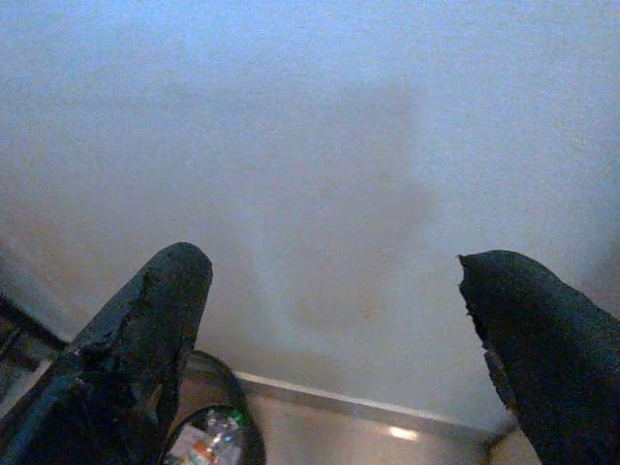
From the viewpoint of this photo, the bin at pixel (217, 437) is 720 millimeters away.
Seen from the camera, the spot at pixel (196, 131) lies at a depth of 294 millimeters.
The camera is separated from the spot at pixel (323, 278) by 421 millimeters.
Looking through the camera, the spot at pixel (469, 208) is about 295 millimeters away.
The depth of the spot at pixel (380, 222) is 330 millimeters.
